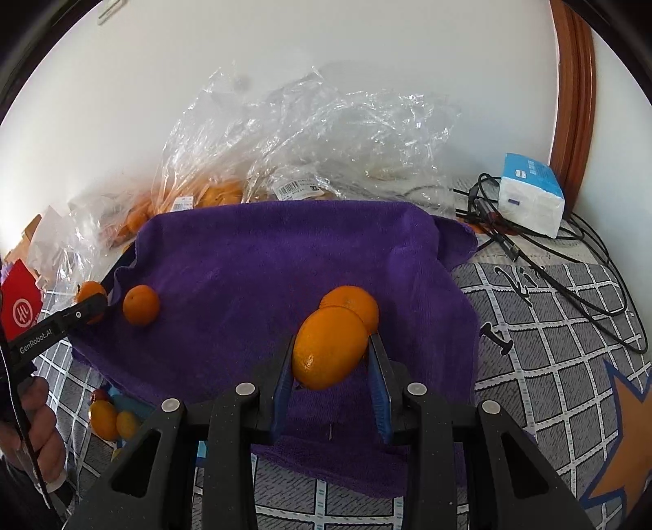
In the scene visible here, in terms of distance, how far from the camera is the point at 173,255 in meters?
0.261

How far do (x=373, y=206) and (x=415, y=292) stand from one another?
10.3 cm

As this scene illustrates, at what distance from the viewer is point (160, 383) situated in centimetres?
14.9

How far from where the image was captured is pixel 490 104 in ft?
0.865

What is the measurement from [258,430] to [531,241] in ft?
1.010

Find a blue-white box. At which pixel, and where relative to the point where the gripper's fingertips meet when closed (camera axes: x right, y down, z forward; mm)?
(530, 196), offset (230, -131, 83)

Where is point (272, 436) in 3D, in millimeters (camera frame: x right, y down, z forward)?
(-18, 48, 64)

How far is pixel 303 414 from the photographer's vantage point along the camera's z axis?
0.437 feet

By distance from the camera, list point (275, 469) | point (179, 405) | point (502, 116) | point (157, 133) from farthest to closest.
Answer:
point (157, 133), point (502, 116), point (275, 469), point (179, 405)

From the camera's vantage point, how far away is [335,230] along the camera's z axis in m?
0.239

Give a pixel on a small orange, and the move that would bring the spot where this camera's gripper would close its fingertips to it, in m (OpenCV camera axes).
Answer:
(141, 304), offset (-0.171, -0.012, 0.048)

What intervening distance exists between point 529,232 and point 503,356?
7.45 inches

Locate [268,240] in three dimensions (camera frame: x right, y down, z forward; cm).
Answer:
(-6.5, -3.9, 25.4)

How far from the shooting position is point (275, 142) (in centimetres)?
30.1

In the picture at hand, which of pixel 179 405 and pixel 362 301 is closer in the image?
pixel 179 405

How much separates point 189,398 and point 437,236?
0.232 m

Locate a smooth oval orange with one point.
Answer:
(328, 347)

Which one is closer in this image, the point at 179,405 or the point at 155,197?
the point at 179,405

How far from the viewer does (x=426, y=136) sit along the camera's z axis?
0.825ft

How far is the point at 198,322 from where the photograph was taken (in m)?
0.188
